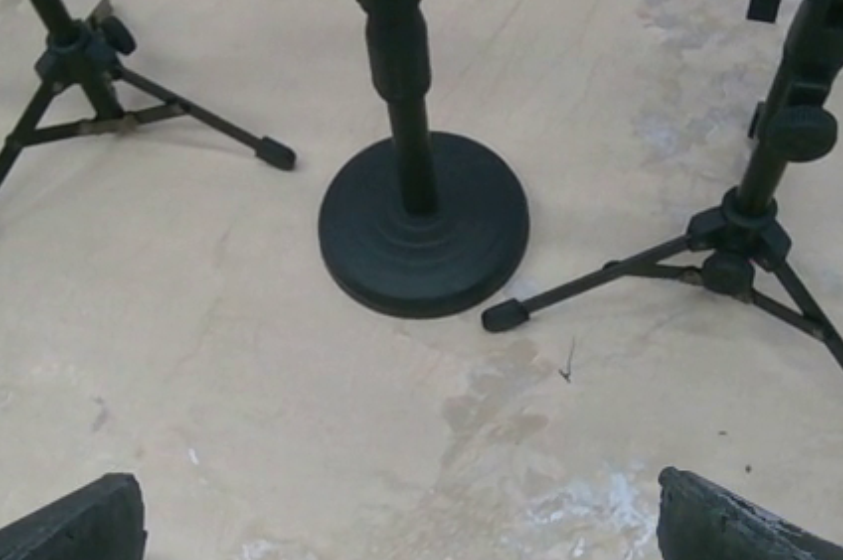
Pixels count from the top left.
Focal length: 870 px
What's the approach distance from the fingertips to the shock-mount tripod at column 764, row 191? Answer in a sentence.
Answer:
I'd say 19.6 cm.
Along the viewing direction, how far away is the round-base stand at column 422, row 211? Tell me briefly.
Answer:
Roughly 43.5 cm.
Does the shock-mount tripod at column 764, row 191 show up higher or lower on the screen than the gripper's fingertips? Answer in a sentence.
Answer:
The shock-mount tripod at column 764, row 191 is higher in the picture.
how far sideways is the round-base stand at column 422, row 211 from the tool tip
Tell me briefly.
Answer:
From here, 0.9 cm to the right.
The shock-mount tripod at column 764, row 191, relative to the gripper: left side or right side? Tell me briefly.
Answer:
Right!
